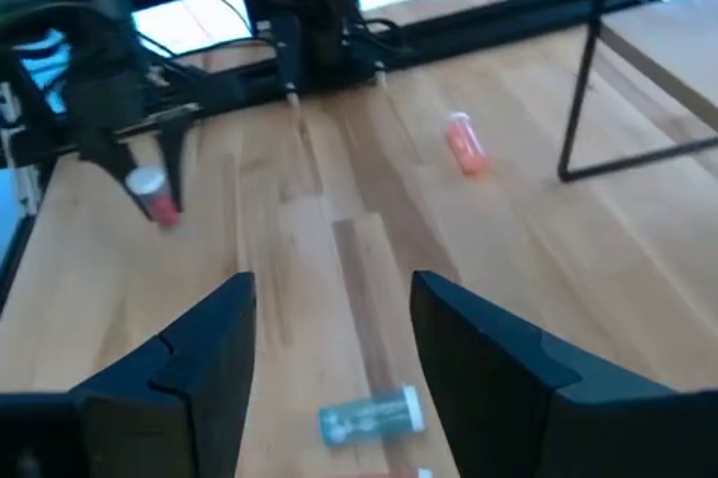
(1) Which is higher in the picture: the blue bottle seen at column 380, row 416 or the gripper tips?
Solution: the gripper tips
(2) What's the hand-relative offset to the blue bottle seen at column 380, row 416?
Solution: right 1.7 in, then down 6.8 in, then forward 5.6 in
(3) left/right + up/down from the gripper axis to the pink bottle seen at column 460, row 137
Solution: right 5.7 in, then down 1.8 in
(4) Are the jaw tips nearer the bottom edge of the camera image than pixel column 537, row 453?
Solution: no
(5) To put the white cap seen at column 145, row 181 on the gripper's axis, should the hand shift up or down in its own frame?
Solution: down
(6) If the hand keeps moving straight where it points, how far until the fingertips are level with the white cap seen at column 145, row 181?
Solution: approx. 10.7 in
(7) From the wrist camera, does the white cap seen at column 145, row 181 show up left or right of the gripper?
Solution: left
